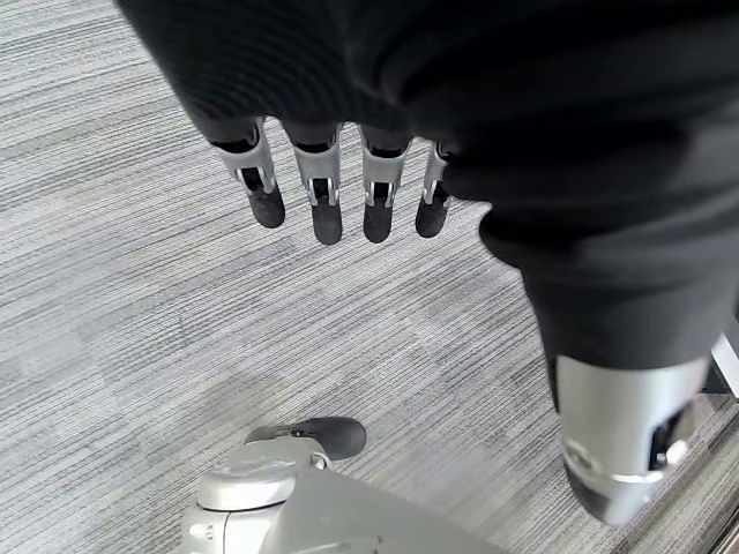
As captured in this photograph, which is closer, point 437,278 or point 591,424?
point 591,424

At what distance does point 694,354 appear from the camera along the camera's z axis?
0.064 m

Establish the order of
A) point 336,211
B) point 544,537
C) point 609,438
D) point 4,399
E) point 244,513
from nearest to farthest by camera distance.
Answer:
point 609,438, point 336,211, point 244,513, point 4,399, point 544,537

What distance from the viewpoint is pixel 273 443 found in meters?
0.324

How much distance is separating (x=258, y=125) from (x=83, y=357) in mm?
549

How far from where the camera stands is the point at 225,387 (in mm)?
531

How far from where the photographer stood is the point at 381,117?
0.076 m

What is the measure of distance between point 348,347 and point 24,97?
63.6 centimetres

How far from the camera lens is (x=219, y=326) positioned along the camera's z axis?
0.545m

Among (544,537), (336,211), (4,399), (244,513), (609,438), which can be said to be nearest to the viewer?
(609,438)

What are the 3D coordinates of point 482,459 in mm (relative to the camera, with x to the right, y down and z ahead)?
(167, 260, 579)

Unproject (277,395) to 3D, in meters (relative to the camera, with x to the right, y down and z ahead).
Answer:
(-0.150, 0.147, 0.543)

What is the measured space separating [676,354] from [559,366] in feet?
0.067

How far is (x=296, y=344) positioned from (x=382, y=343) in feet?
0.452

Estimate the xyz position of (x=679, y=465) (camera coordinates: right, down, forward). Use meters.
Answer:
(0.532, 0.297, 0.636)

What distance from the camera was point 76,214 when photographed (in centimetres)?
53.4

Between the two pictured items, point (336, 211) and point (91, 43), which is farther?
point (91, 43)

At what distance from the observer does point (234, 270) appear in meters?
0.565

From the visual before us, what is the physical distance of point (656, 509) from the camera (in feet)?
2.011

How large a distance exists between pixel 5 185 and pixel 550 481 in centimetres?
94.9

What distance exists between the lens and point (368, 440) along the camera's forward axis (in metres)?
0.555

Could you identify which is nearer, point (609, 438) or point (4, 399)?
point (609, 438)

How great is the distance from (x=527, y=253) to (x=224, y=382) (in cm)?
54.6
